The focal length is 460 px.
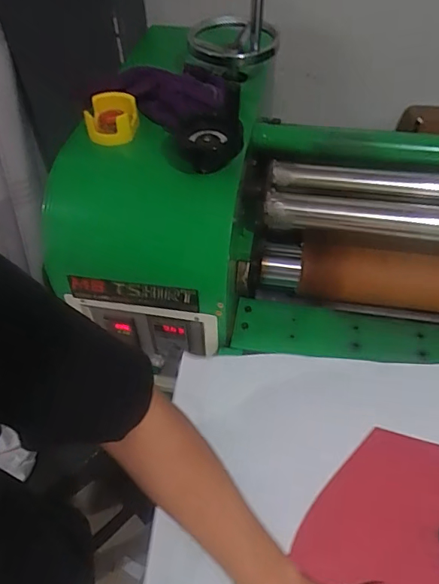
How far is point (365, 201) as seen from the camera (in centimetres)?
64.5

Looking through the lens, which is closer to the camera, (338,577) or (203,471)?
(203,471)

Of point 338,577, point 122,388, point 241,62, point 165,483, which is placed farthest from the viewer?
point 241,62

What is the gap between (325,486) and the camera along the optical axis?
576mm

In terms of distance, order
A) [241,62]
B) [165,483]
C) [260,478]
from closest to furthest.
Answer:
[165,483] < [260,478] < [241,62]

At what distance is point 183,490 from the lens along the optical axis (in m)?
0.417

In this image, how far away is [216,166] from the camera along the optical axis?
0.580 metres

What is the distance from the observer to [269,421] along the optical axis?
2.037 feet

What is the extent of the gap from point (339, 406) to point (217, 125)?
40.9cm

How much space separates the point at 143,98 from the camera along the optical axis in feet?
2.145

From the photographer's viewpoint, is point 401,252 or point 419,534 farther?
point 401,252

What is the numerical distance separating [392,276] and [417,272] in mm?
38

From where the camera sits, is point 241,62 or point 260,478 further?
point 241,62

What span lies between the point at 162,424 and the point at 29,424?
11.3cm

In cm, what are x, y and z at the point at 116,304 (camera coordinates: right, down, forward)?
(-15.0, 1.8, 66.7)

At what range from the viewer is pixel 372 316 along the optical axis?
742mm

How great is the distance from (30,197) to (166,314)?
761mm

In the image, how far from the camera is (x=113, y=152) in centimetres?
65.1

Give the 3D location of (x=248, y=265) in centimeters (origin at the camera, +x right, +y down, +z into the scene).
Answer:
(4.4, -4.1, 69.9)

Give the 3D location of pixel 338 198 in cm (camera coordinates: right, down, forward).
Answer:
(16.8, -13.2, 64.3)

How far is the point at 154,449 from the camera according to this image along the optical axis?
41.2cm

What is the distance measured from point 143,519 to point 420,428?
912 mm

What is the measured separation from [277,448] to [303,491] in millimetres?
59
